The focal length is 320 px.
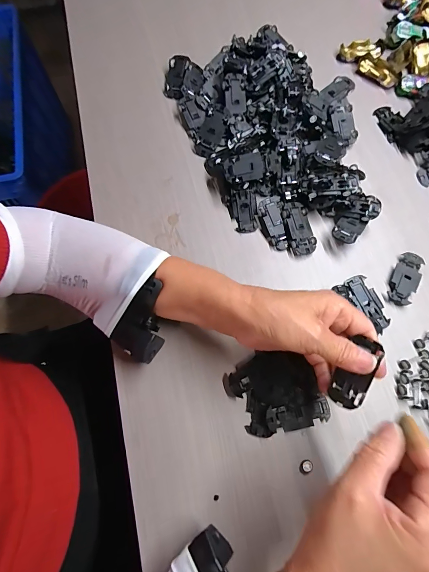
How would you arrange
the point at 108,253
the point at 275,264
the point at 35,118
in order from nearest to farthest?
the point at 108,253 → the point at 275,264 → the point at 35,118

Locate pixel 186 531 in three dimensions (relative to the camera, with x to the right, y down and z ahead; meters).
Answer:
(-0.025, 0.222, 0.287)

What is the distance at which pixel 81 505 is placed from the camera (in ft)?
1.38

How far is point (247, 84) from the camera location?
42.5 centimetres

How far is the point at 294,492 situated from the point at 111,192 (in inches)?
16.01

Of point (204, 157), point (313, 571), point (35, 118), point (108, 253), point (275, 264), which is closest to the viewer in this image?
point (313, 571)

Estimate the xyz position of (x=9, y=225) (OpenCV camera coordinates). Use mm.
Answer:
(-185, -54, 285)

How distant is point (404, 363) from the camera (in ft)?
1.12

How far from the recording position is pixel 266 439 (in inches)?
12.61

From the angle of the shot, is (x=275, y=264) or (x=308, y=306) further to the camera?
(x=275, y=264)

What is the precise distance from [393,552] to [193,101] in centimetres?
50.2

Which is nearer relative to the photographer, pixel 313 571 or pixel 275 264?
pixel 313 571

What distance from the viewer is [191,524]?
0.29 m

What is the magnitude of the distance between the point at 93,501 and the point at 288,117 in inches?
22.27

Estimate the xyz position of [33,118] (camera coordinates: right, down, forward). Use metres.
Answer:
(-0.631, -0.583, 1.105)

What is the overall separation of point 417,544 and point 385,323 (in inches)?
8.55

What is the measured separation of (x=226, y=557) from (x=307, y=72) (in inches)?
22.70

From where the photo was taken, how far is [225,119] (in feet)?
1.37

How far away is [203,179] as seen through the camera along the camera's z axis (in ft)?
1.38

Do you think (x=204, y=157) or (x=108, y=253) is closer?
(x=108, y=253)

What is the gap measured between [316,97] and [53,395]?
0.52 metres

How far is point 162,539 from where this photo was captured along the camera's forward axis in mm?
283

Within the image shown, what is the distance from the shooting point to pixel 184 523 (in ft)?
0.95
